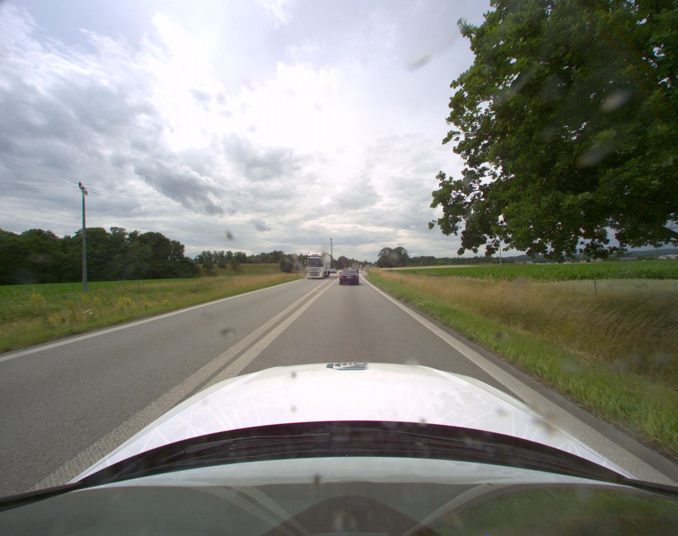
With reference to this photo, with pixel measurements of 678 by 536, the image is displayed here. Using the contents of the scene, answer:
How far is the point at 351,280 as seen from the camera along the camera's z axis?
22.1 meters

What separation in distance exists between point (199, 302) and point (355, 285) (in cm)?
1280

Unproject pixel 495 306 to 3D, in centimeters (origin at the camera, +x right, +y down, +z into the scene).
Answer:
(512, 133, 858)

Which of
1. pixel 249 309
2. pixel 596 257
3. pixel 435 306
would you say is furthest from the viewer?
pixel 596 257

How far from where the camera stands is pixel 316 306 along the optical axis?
9.88 metres

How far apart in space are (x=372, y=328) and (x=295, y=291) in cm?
1101

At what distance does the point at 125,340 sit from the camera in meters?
5.58

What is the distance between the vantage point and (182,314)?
28.7 ft

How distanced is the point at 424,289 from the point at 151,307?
1460 cm

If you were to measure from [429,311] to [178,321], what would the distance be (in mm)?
7742

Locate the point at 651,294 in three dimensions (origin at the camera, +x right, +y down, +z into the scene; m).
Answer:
(12.24, 1.10, 10.09)

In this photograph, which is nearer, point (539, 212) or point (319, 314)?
point (539, 212)

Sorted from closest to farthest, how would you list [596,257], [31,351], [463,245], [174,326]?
[31,351]
[174,326]
[463,245]
[596,257]

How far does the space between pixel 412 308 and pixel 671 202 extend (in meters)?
7.11

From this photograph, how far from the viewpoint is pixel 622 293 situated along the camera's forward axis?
36.3 ft

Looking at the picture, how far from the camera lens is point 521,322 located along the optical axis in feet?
23.4

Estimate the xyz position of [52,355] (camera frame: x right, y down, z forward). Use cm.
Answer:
(-534, 161, 464)

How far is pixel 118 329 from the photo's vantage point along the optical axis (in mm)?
6565

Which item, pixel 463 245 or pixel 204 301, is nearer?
pixel 463 245

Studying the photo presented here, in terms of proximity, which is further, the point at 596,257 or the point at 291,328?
the point at 596,257

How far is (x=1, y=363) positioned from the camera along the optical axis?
427cm

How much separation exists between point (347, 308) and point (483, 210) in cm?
546

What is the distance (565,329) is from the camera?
6086 millimetres
